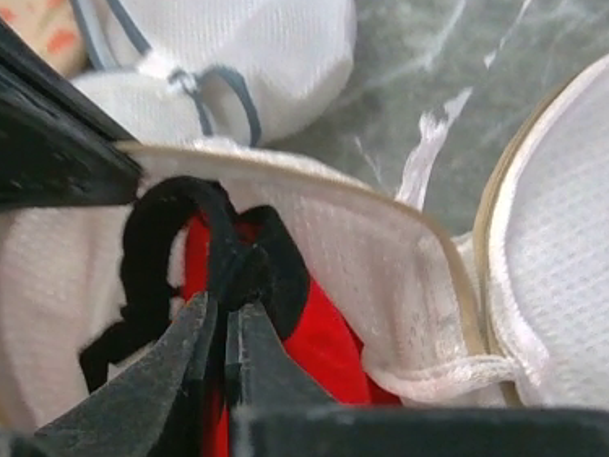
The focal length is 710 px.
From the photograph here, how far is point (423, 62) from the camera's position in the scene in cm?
42.9

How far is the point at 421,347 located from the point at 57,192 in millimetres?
120

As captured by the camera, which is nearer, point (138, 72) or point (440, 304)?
point (440, 304)

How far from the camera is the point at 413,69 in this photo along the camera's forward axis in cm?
42.9

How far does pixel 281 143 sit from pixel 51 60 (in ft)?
0.54

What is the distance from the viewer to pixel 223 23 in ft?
1.40

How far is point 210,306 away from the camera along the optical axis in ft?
0.44

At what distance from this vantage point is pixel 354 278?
0.706 feet

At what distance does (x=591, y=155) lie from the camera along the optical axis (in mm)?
244

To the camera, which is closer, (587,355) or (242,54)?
(587,355)

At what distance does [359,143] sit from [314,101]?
1.81 inches

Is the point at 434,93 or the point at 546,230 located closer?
the point at 546,230

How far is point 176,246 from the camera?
190mm

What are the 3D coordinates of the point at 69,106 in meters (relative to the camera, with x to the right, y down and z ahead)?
(-0.057, -0.029, 0.166)

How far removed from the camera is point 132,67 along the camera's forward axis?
16.88 inches

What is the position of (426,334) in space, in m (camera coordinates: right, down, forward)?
(0.037, 0.033, 0.223)

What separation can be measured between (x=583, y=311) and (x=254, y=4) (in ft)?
0.91

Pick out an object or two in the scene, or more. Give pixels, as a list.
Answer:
- grey ring [231, 96]
